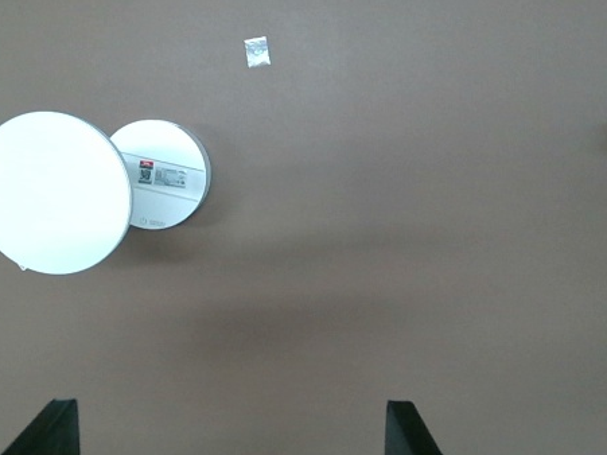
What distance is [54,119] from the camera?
0.345 metres

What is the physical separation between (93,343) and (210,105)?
315 millimetres

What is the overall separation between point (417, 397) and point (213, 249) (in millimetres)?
302

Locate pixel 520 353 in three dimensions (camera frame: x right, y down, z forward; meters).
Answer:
(0.254, 0.148, 0.634)

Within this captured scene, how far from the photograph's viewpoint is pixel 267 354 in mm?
621

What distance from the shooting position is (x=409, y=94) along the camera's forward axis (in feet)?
1.885

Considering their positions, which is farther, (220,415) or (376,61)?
(220,415)

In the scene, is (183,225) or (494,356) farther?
(494,356)

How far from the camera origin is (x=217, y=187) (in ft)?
1.913

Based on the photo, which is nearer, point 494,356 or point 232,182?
point 232,182

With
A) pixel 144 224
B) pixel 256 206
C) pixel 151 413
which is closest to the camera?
pixel 144 224

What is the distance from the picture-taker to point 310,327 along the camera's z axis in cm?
61.7

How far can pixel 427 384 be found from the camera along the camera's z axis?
2.087 ft

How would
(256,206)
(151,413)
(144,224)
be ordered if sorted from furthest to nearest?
(151,413), (256,206), (144,224)

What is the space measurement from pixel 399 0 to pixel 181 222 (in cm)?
33.9

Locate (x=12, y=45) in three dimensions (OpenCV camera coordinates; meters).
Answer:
(-0.319, -0.200, 0.544)

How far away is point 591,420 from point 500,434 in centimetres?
11.0

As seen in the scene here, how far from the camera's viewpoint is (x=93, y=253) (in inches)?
14.35

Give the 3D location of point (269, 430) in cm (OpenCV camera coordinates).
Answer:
(-4.2, 24.7, 63.9)

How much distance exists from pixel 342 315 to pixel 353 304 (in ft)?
0.059

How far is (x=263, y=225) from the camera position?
1.946 ft

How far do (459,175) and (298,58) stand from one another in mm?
221

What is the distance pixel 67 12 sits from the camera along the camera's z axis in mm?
541
